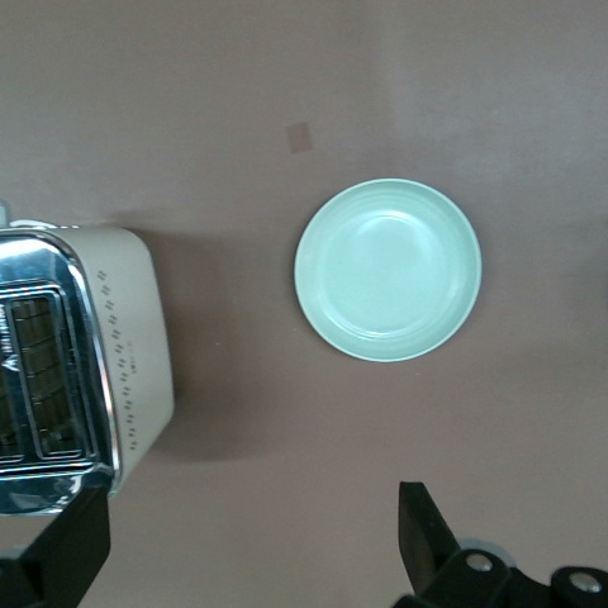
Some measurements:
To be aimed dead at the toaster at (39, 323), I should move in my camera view up.
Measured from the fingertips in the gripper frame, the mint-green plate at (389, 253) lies 12 cm right, 9 cm up and 39 cm forward.
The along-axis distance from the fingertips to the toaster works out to 25 cm.
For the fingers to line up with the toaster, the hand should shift 20 cm left.
